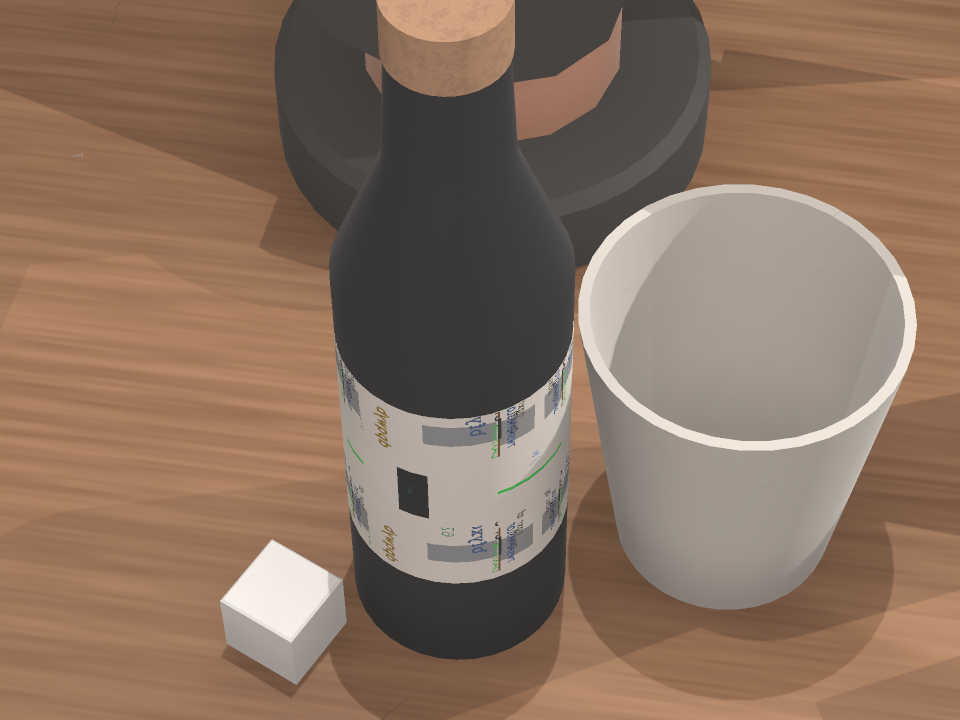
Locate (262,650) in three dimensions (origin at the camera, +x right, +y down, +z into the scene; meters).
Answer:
(-0.060, 0.080, 0.728)

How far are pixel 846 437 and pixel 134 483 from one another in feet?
0.723

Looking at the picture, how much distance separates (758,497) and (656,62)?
0.191 metres

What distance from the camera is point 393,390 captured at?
0.641m

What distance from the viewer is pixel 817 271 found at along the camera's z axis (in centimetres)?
72.1

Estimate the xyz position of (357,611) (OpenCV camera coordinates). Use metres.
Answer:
(-0.035, 0.071, 0.746)

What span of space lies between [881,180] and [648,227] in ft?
0.514

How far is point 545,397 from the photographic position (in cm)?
65.4

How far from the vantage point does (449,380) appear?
2.071 feet

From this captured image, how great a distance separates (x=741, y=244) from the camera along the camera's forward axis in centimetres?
72.3

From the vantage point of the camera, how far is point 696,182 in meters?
0.840

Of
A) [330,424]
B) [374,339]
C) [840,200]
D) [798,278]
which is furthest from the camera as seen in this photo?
[840,200]

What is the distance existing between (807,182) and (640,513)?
169 millimetres

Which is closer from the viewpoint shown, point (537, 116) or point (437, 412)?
point (437, 412)

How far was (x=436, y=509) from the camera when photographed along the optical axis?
676mm

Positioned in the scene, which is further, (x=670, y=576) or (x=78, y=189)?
(x=78, y=189)

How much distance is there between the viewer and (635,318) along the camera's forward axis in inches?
28.63
